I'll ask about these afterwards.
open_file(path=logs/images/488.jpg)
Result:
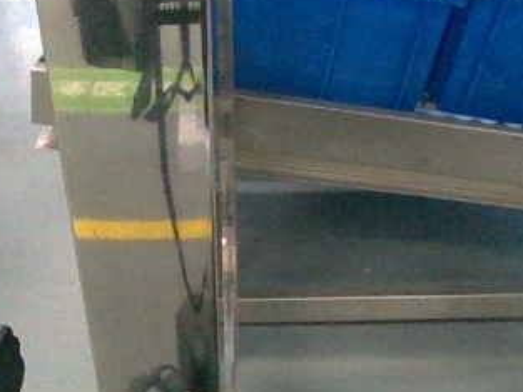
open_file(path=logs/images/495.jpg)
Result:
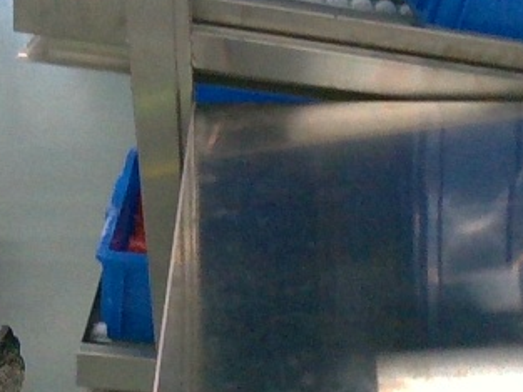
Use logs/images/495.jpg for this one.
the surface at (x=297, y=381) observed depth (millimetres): 359
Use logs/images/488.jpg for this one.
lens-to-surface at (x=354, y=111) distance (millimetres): 823
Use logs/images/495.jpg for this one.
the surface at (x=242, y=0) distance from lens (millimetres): 753
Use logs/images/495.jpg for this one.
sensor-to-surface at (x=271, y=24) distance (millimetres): 755
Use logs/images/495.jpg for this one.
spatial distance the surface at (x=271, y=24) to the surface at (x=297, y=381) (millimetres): 492
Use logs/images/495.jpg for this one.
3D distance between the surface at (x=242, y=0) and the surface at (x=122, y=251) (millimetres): 485
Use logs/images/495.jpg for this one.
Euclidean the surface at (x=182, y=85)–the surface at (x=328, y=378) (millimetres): 443
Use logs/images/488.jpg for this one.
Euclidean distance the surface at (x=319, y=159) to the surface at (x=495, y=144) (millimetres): 223
